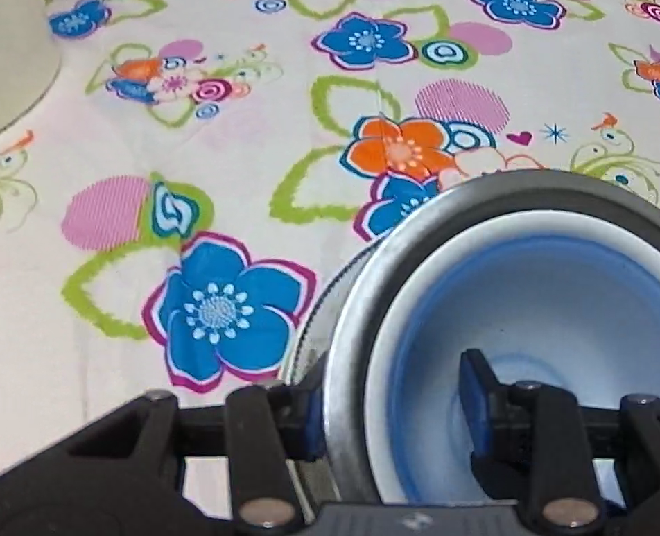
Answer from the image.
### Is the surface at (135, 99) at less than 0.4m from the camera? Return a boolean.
true

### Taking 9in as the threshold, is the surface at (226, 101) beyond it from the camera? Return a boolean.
true

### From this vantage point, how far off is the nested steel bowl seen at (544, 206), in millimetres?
about 135mm

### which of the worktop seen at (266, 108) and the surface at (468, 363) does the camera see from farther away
the worktop seen at (266, 108)

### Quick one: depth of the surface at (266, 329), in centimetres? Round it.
about 23cm

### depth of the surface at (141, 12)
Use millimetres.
about 399mm

